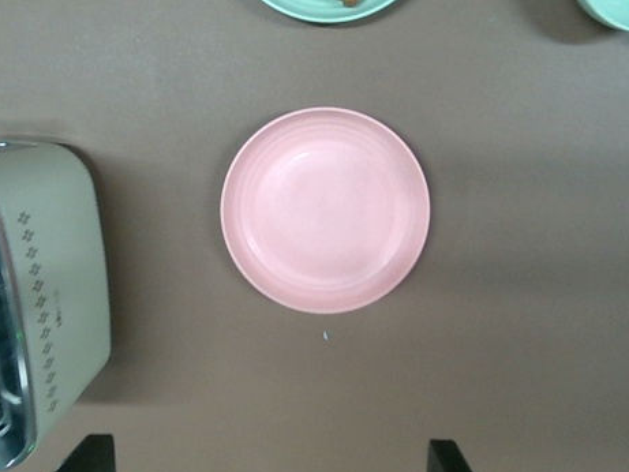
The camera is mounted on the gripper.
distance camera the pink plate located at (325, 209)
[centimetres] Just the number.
52.2
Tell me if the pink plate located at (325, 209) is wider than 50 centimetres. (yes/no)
no
